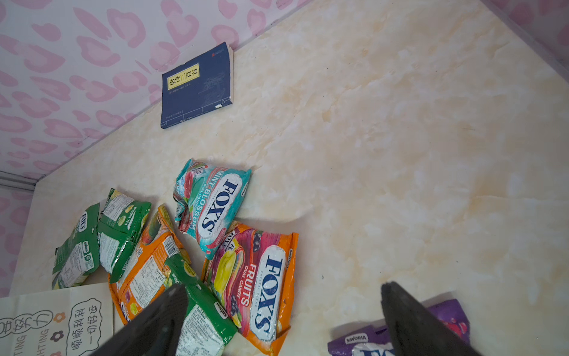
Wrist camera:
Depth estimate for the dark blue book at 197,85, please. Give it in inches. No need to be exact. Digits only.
17
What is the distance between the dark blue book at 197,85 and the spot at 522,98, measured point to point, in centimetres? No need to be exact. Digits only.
51
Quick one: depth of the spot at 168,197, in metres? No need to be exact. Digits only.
0.39
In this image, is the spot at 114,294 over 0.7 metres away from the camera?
no
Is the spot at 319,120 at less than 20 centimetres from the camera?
no
